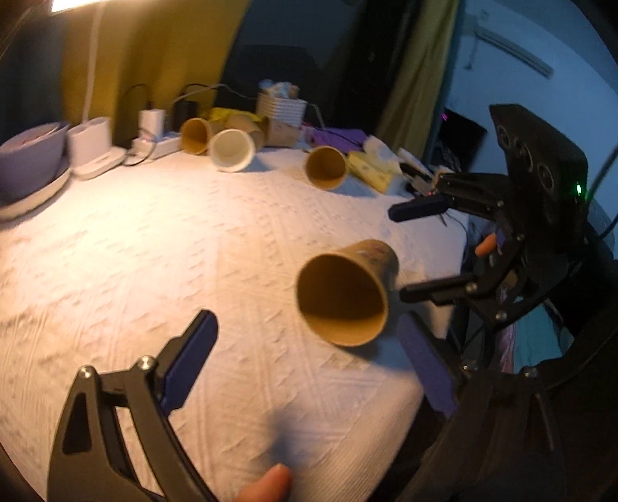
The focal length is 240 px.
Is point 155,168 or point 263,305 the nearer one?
point 263,305

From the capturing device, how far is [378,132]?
42.39 inches

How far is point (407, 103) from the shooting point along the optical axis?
966 millimetres

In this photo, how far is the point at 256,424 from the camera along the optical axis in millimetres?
114

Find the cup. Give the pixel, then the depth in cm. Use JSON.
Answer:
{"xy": [347, 293], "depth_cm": 21.1}

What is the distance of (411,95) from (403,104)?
0.070 m

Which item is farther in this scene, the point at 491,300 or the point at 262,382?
the point at 262,382

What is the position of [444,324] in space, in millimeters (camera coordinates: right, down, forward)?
(149, 81, 226)

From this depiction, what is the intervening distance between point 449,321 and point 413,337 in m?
0.184

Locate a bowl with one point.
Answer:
[28, 159]

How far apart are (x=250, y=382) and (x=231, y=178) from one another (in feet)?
0.987

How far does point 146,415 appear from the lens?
0.145ft

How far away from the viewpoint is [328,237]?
0.293 metres

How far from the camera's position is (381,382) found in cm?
15.9

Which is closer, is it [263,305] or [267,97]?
[263,305]

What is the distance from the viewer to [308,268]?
0.585 ft

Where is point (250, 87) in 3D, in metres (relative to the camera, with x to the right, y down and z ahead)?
(-0.180, -0.506, 0.606)

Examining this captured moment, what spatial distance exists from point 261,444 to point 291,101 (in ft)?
2.041

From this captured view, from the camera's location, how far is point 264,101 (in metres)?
0.510
